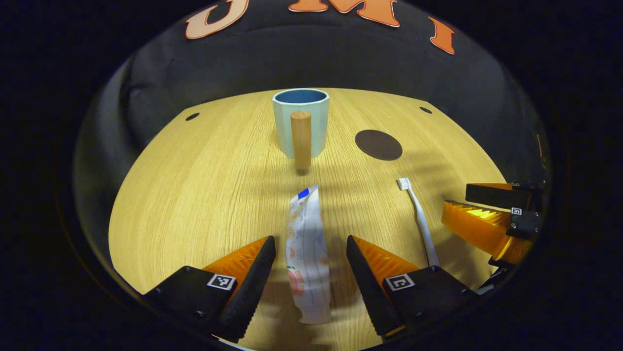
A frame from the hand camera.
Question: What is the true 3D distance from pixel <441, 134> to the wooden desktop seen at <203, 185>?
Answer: 23 inches

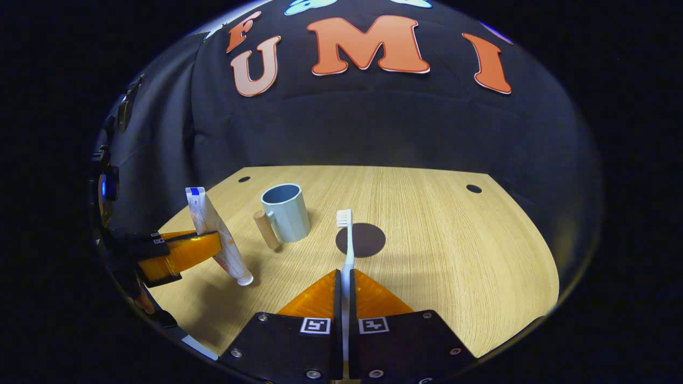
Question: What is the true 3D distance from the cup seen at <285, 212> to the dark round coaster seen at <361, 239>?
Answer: 5 inches

